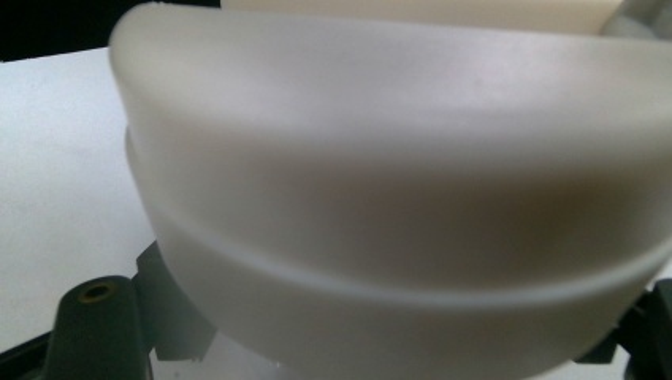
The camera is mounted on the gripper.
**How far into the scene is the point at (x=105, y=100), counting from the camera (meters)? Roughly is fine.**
0.28 m

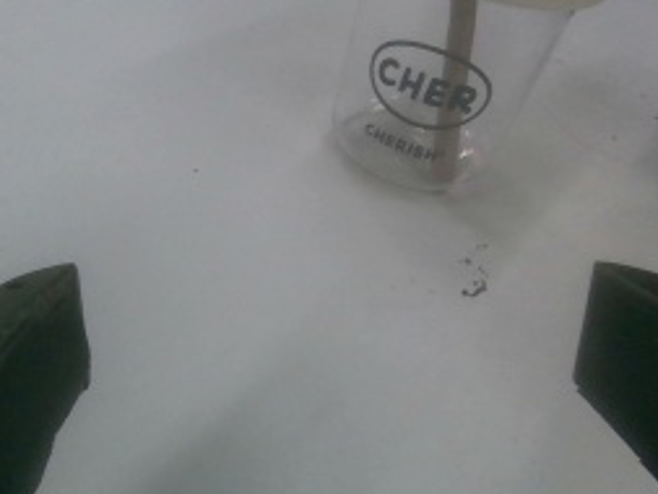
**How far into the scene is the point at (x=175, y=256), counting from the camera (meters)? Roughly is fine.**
0.19 m

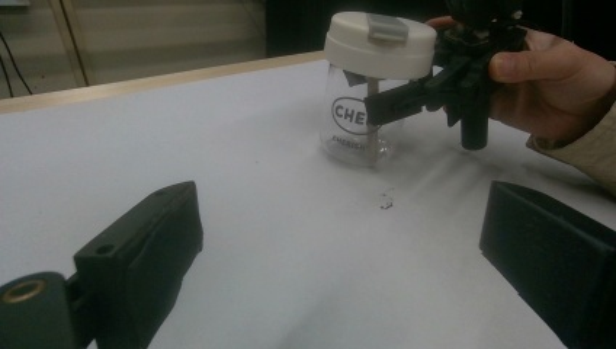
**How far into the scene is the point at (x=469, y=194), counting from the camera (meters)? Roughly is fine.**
0.27 m

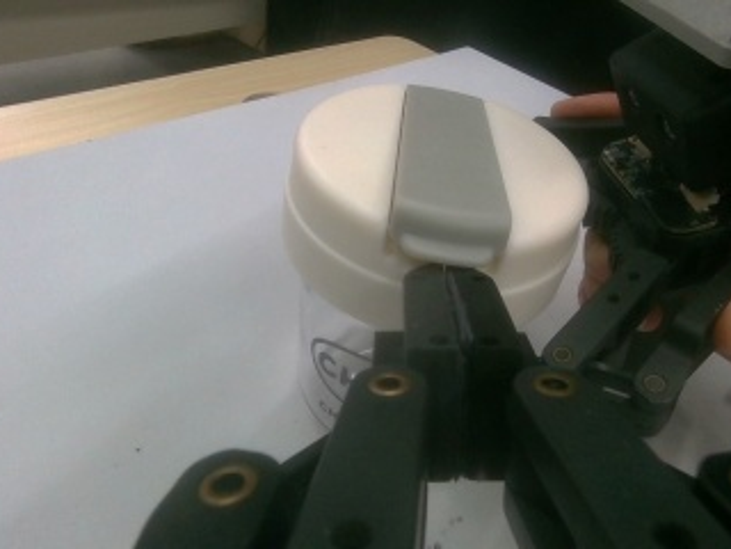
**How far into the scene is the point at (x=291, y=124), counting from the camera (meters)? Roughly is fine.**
0.36 m

